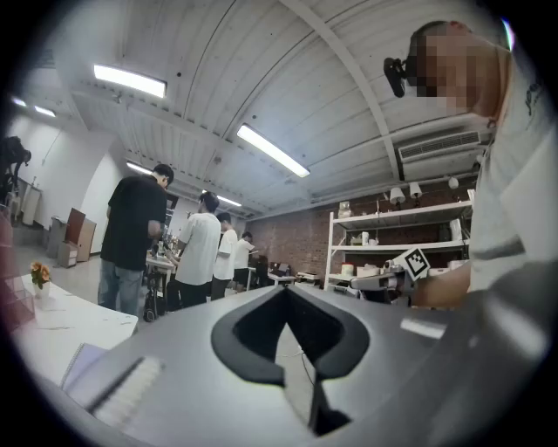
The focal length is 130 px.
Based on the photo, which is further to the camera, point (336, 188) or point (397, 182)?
point (336, 188)

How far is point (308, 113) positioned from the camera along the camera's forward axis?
54.11 inches

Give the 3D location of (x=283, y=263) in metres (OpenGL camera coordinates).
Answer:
(0.078, -1.084, -3.512)

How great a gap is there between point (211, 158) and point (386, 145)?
310.8cm

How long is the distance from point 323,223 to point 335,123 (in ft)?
6.68

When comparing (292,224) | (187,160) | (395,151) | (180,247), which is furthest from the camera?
(292,224)

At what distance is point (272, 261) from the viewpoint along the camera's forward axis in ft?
12.71

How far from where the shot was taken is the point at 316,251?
288.4cm

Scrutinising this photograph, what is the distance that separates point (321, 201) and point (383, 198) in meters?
1.39

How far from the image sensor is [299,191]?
305.3 centimetres

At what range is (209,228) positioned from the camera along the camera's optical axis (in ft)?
3.62

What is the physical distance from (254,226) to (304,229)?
2612 millimetres

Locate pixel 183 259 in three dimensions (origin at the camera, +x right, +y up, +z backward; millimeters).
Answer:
(-830, -308, -954)

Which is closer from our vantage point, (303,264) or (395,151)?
(395,151)

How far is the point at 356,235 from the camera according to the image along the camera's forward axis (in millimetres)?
2264

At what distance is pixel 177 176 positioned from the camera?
299.8 centimetres

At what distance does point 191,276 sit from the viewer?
940 millimetres

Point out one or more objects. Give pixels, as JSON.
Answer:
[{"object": "notebook", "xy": [85, 360]}]
